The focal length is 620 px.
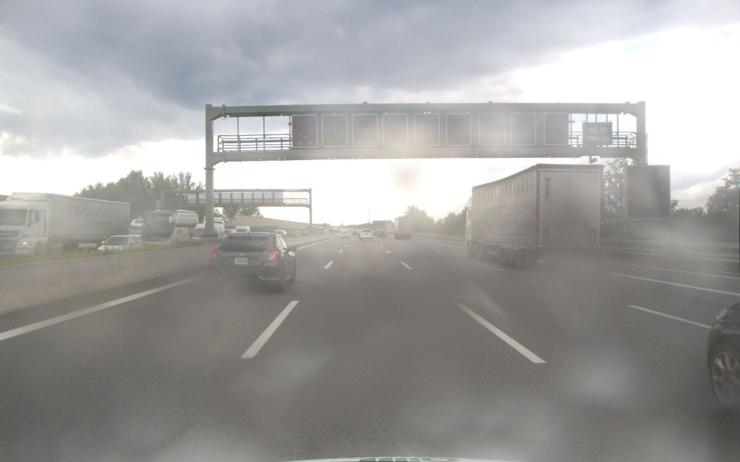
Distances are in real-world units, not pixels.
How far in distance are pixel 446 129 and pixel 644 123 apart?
38.6 ft

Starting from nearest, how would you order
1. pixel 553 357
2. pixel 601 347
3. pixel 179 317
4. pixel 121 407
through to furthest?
pixel 121 407
pixel 553 357
pixel 601 347
pixel 179 317

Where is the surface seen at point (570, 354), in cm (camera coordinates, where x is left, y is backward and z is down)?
(-249, -796, 155)

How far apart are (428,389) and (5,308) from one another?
27.3ft

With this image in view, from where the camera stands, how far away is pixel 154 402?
5558 mm

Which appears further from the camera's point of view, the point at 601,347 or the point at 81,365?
the point at 601,347

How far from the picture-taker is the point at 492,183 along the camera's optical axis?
32363mm

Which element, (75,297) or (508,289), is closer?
(75,297)

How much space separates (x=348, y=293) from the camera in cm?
1524

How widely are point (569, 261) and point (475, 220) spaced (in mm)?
14023

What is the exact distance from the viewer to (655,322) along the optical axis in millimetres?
10794

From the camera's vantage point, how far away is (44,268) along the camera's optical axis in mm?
12449

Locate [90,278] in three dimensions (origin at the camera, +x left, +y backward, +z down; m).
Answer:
(6.63, -14.46, 1.13)

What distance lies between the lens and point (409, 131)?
119 feet

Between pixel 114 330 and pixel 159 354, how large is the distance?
2209mm

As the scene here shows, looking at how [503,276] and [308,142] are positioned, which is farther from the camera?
[308,142]

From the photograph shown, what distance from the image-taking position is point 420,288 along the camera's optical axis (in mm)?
16742

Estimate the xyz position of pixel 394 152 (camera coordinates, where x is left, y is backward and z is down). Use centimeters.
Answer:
(-104, -3615, -415)

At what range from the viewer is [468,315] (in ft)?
38.1

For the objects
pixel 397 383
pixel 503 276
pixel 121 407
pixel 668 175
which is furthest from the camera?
pixel 668 175

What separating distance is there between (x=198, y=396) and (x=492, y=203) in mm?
27469

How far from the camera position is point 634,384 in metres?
6.40

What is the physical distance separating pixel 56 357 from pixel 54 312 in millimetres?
4380
